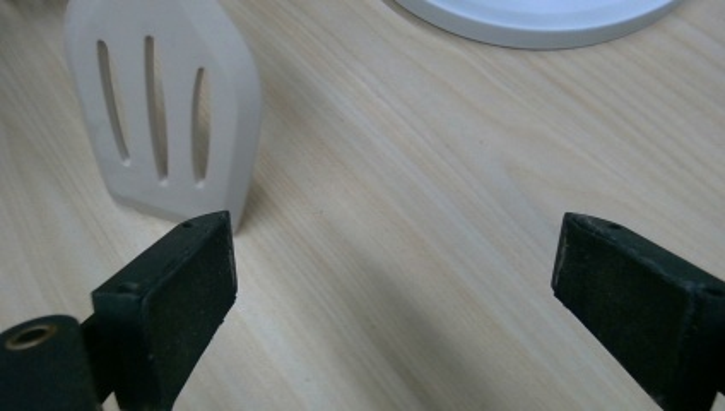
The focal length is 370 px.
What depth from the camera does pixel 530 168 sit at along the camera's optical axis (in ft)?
0.561

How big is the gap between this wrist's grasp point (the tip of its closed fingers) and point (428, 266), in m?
0.055

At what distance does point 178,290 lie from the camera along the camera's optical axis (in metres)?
0.069

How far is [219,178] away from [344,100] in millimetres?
74

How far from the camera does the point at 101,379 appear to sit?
6.1cm

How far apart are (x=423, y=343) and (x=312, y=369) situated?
0.153 ft

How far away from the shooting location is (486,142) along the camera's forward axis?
0.176m

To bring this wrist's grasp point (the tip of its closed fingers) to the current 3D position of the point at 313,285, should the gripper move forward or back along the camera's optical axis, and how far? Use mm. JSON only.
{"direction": "forward", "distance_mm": 49}

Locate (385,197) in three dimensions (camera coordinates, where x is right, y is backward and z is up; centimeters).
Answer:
(1.1, -17.1, 0.4)

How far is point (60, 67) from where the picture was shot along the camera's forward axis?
0.666ft

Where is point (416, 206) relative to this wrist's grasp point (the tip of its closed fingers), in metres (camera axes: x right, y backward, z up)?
(0.016, -0.057, 0.008)

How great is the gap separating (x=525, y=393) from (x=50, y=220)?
0.742 feet

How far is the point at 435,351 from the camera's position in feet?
0.494

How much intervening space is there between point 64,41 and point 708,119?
0.336 metres

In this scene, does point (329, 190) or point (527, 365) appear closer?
point (527, 365)

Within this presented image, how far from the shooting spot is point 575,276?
0.294 feet

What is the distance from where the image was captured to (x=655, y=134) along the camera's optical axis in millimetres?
172

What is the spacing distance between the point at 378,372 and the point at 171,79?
0.457 feet

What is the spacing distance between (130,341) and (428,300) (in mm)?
118

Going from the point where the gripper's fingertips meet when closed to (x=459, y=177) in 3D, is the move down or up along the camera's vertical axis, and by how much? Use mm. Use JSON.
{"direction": "up", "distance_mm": 22}

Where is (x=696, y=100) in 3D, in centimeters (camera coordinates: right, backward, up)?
(16.0, -17.6, 5.1)

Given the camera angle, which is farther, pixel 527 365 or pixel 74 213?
pixel 74 213

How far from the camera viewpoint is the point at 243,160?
5.89 inches

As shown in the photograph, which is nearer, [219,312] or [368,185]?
[219,312]

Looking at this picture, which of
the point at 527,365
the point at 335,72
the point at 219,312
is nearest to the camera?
the point at 219,312

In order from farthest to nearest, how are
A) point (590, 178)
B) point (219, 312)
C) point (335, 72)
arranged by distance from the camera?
point (335, 72)
point (590, 178)
point (219, 312)

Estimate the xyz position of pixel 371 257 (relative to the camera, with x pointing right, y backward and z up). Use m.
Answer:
(0.005, -0.163, -0.022)
